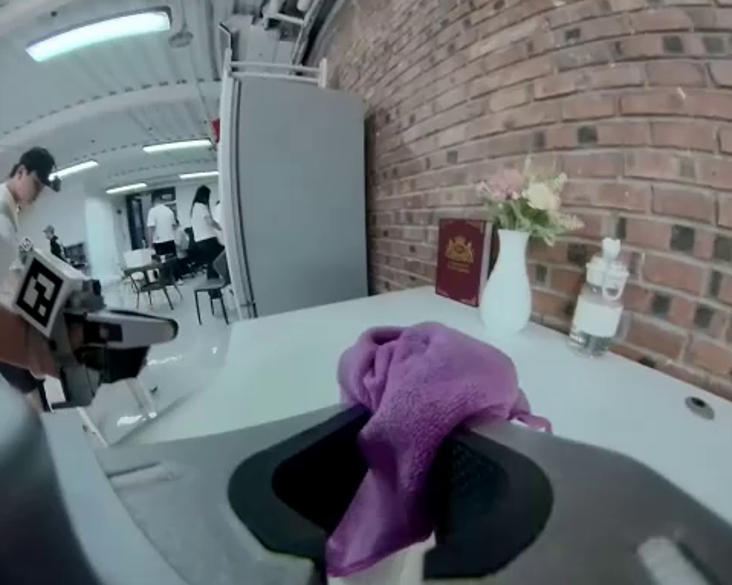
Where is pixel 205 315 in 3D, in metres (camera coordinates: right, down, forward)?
(-1.950, 0.274, 2.552)

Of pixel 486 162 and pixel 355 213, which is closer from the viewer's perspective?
pixel 486 162

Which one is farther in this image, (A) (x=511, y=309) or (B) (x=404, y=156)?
(B) (x=404, y=156)

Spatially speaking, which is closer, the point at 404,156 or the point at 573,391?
the point at 573,391

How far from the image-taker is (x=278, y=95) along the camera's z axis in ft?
2.21

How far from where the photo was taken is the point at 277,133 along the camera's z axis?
72.0 centimetres

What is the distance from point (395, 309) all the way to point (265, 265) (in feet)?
1.75

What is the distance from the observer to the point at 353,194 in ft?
3.01

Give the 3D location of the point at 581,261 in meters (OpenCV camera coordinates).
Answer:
(0.418, -0.061, 0.337)

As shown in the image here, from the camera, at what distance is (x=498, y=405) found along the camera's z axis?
0.08 m

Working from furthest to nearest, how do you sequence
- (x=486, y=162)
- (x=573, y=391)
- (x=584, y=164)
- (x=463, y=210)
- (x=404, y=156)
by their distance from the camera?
(x=404, y=156), (x=463, y=210), (x=486, y=162), (x=584, y=164), (x=573, y=391)

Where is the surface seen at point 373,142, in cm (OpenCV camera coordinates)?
(2.1, -66.7, 92.4)

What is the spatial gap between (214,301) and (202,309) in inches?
7.41

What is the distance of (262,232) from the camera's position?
2.620 feet

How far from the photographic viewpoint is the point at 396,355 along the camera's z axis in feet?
0.33

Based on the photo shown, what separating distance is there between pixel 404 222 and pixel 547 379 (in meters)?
0.70

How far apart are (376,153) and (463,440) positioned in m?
1.07

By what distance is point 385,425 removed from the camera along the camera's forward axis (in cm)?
8.2

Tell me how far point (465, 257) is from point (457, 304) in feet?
0.42

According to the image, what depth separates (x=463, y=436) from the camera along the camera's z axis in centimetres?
6.9

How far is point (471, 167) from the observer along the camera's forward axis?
53.0cm

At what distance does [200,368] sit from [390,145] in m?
1.98

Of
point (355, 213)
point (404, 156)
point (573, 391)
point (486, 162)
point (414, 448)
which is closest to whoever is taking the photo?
point (414, 448)
